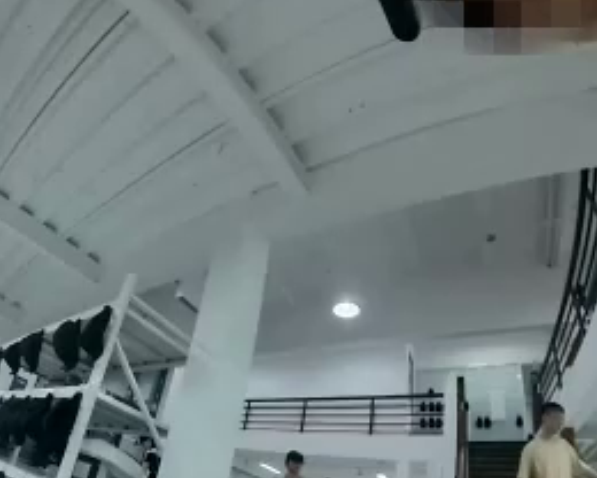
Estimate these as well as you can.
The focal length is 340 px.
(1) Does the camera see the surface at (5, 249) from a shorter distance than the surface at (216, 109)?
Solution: no
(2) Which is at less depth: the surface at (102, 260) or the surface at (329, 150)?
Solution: the surface at (329, 150)
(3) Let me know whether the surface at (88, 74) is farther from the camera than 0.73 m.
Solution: yes
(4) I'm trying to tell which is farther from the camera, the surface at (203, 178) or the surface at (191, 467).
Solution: the surface at (203, 178)
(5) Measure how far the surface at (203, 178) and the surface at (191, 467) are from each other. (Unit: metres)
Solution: 1.74 m
